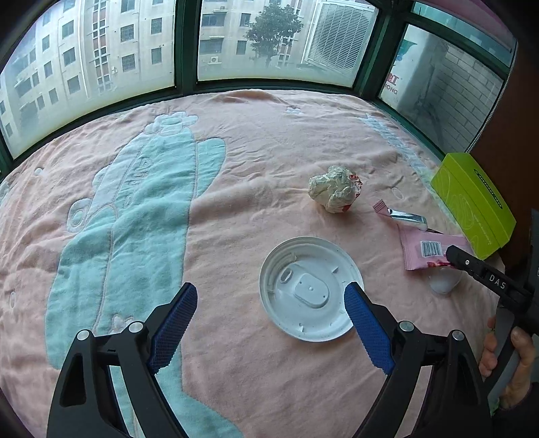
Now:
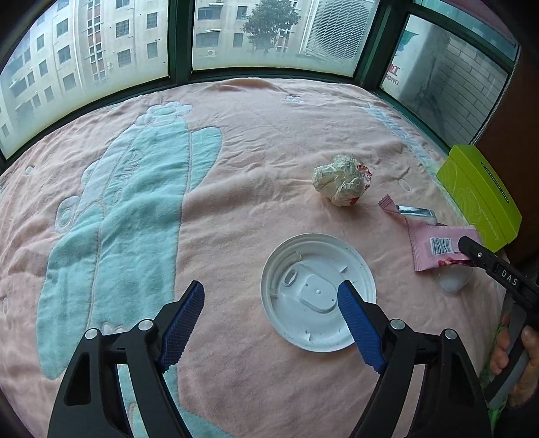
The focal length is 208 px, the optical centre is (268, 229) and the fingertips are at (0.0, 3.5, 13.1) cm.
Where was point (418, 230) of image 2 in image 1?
[409, 234]
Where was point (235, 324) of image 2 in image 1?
[235, 317]
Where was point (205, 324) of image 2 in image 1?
[207, 317]
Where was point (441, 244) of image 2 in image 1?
[431, 247]
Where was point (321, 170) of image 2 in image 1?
[315, 180]
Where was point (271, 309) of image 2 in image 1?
[269, 303]
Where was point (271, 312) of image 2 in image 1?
[269, 306]
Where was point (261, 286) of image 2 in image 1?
[260, 283]
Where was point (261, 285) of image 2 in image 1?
[260, 282]
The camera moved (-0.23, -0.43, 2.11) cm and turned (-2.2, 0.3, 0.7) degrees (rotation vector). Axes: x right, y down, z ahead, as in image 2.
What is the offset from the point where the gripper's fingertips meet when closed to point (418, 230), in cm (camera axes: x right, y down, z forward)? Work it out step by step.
In image 1: (409, 234)
Lens distortion: too large to triangulate
Depth by eye ≈ 20.5 cm
Right of the camera ≈ 18.2 cm
Down from the camera ≈ 0.1 cm
Offset = (right, down, depth) - fingertips = (18.2, 0.1, 20.5) - (0.0, 3.5, 13.1) = (18.2, -3.4, 7.4) cm
Between the fingers? no
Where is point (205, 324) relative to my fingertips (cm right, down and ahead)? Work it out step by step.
In image 1: (207, 317)
Lens distortion: too large to triangulate
Depth by eye ≈ 13.7 cm
Right of the camera ≈ -4.7 cm
Down from the camera ≈ 7.0 cm
Offset = (right, down, depth) - fingertips = (-4.7, 7.0, 13.7) - (0.0, 3.5, 13.1) = (-4.7, 3.5, 0.6) cm
Between the fingers? no
